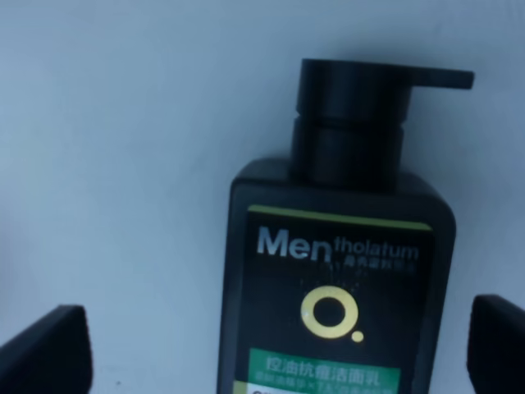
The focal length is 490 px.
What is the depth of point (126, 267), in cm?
19.9
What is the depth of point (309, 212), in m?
0.145
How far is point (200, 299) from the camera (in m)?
0.199
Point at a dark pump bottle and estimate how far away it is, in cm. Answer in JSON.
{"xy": [340, 245], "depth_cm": 14.5}
